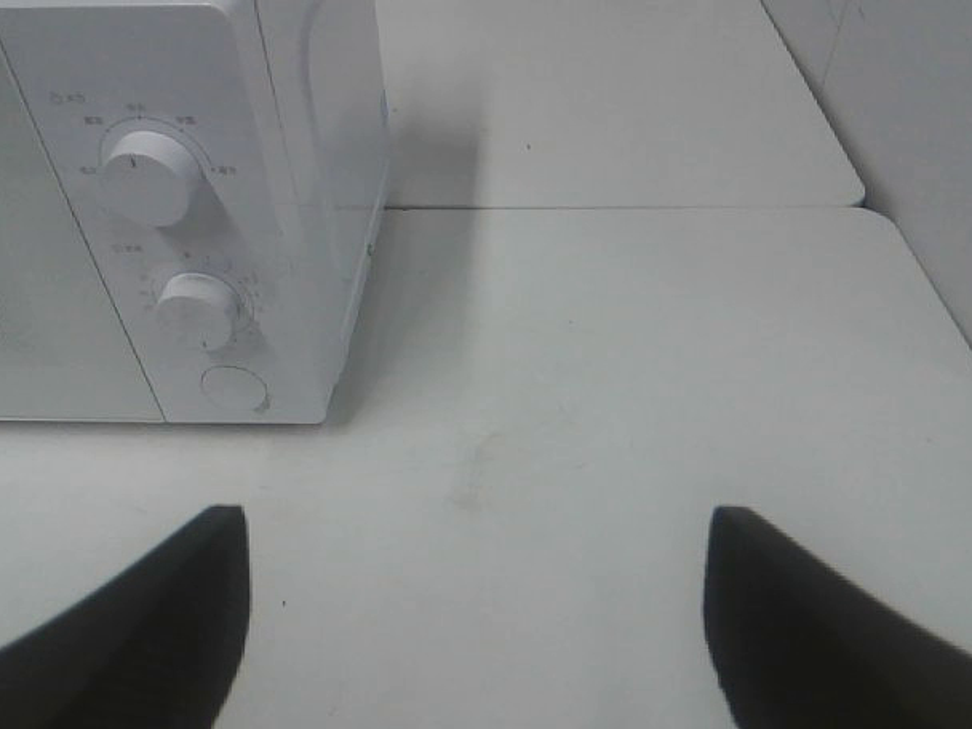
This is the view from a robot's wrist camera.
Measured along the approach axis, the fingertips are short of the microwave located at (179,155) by 23.7 cm.
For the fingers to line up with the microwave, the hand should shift 11.8 cm to the left.
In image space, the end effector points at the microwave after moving up.
